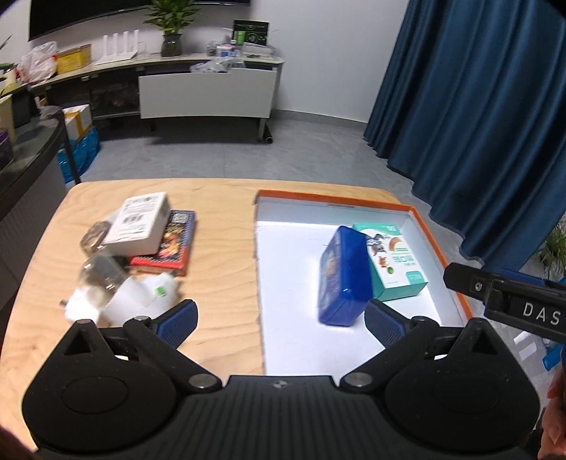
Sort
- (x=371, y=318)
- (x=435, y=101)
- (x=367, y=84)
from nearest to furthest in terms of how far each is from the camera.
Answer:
(x=371, y=318)
(x=435, y=101)
(x=367, y=84)

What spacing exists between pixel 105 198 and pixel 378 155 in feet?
5.056

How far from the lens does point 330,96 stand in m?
1.545

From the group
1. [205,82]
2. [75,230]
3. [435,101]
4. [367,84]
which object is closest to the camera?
[75,230]

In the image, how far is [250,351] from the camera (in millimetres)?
233

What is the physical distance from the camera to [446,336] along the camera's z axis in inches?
3.24

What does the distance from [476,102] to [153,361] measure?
1.359 metres

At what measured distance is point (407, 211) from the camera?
365 millimetres

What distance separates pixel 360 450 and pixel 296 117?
182.5 centimetres

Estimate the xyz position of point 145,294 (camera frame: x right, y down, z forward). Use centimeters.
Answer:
(-11.3, 4.3, 19.7)

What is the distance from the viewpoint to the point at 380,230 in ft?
1.087

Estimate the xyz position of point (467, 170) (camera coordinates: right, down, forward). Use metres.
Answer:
(0.812, -0.317, 0.922)

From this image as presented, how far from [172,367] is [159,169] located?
1162 millimetres

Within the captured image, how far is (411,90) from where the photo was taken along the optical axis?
46.44 inches

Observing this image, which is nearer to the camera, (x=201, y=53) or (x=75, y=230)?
(x=75, y=230)

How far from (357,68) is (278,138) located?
73.7 cm

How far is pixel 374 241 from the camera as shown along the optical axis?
31.3 cm

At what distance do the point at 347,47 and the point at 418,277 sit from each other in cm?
160.9

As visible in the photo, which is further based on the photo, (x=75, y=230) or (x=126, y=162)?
(x=126, y=162)

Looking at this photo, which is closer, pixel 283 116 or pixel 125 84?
pixel 125 84

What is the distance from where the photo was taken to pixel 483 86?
2.481 ft

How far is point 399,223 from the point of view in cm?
37.7

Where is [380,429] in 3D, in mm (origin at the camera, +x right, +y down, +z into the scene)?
(20, 39, 42)
